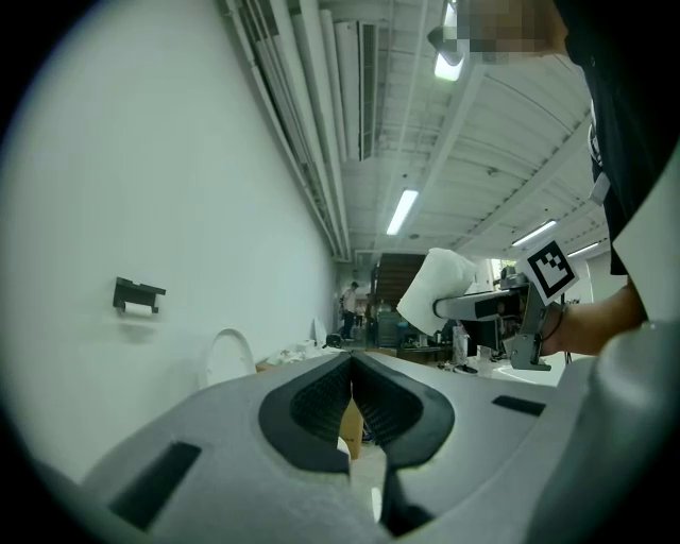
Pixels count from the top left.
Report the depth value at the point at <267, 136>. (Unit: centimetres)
102.1 cm
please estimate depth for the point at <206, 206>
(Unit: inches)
25.2 in
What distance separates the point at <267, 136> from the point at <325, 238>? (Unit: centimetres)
237.5 cm
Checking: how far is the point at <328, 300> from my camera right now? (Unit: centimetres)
393.7 cm
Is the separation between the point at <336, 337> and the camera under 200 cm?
no
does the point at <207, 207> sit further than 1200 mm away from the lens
no
